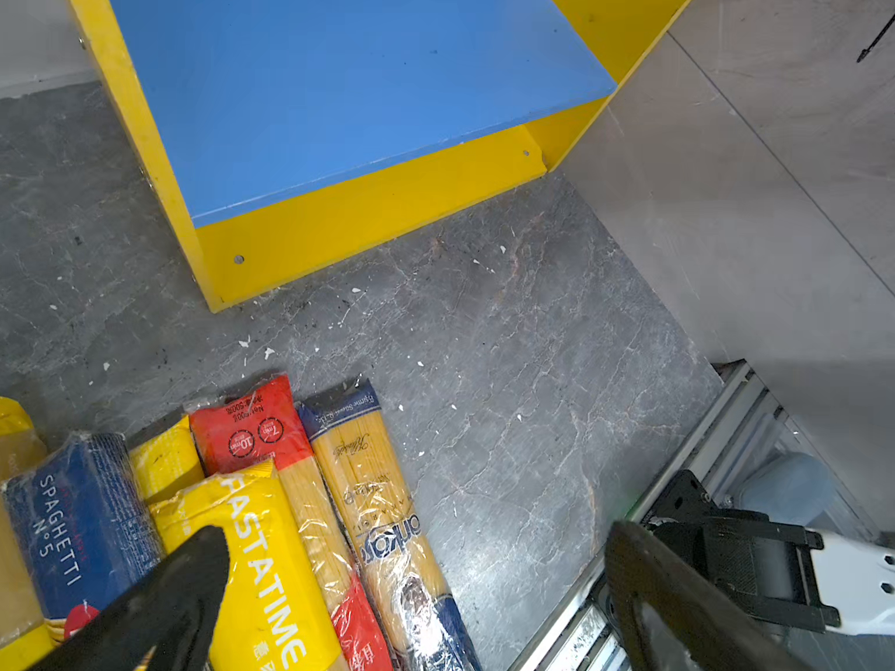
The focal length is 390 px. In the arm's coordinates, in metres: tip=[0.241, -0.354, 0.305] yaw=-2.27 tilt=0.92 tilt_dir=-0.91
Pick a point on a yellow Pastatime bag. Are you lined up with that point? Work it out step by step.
Yellow Pastatime bag: pixel (273, 652)
Where the gripper would land if it went straight down: (328, 527)
Error right in the image ≈ -0.032 m
Error up in the image ≈ -0.070 m
Image right, in the arm's axes = (cos(yaw), sin(yaw)) = (cos(-2.27), sin(-2.27)) = (-0.644, -0.765)
Image up, in the arm's axes = (-sin(yaw), cos(yaw)) = (0.765, -0.644)
Move = error right × image right + error up × image up = -0.032 × (-0.644, -0.765) + (-0.070) × (0.765, -0.644) = (-0.033, 0.070) m
Goal = tip + move = (0.241, -0.354) + (-0.033, 0.070) = (0.208, -0.284) m
Distance to move = √((-0.033)² + 0.070²) = 0.077 m
Lined up (within 0.02 m)? 0.077 ≥ 0.02, so no
